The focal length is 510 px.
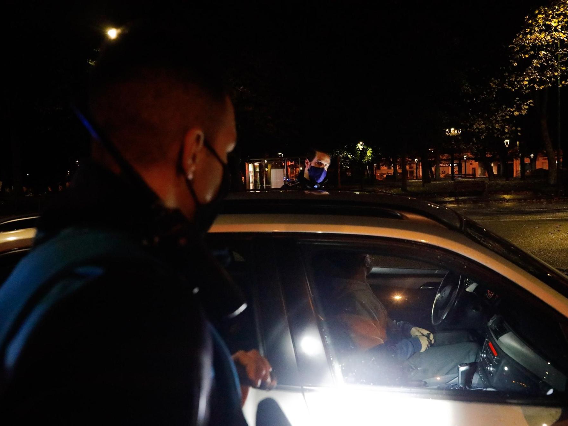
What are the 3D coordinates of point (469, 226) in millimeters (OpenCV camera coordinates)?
(860, 64, 2321)

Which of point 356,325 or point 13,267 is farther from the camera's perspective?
point 356,325

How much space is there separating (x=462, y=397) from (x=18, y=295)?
1536mm

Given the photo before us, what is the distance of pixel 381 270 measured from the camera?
4.41 m

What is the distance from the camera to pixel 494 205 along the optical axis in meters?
19.3

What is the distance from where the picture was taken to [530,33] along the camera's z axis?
19.1 metres

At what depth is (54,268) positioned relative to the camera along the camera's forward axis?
0.73 metres

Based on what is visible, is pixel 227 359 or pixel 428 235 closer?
pixel 227 359

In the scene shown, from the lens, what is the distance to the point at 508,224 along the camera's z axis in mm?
13010

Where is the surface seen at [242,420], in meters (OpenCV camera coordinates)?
(-0.07, 0.37, 0.91)

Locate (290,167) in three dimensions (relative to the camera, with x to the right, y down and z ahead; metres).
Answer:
(0.30, -2.20, 24.33)

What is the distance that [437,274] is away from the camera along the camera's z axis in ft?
13.9

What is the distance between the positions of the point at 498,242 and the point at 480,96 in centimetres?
2306

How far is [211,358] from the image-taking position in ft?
2.61

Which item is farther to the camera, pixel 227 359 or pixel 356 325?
pixel 356 325

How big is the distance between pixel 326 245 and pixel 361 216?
0.22 m

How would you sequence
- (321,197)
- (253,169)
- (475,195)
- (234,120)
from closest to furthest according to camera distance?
(234,120) → (321,197) → (253,169) → (475,195)

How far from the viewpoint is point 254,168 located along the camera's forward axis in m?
20.5

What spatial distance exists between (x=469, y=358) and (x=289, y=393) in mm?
1494

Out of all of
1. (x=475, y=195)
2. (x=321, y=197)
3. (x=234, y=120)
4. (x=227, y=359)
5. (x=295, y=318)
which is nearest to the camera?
(x=227, y=359)

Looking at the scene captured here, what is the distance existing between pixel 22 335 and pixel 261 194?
2115 millimetres

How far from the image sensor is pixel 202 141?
3.14 ft

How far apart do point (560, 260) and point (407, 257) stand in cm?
749
